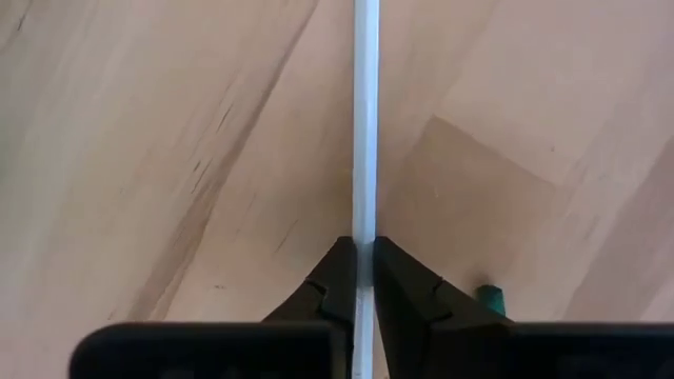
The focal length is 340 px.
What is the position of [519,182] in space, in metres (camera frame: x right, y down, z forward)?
(0.058, -0.003, 0.105)

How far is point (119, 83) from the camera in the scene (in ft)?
0.341

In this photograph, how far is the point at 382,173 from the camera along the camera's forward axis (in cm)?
10.6

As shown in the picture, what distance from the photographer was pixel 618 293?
11.0cm

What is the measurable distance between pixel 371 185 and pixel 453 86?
0.038 metres

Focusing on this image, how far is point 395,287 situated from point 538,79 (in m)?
0.076

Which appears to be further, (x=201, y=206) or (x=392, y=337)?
(x=201, y=206)

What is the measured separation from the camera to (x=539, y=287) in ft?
0.362

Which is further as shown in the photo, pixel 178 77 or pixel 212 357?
pixel 178 77

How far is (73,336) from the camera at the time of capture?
0.118 meters

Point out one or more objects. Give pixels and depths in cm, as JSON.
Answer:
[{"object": "pale pencil", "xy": [365, 125], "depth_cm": 10.3}]

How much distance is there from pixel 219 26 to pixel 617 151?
126 millimetres

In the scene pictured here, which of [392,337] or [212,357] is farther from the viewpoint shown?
[392,337]

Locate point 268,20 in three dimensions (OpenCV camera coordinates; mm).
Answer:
(-19, -50, 100)

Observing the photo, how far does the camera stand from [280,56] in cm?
10.1

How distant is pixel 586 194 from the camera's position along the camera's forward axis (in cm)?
10.5

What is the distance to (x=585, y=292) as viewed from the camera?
0.361 ft

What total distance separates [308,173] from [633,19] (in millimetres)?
104
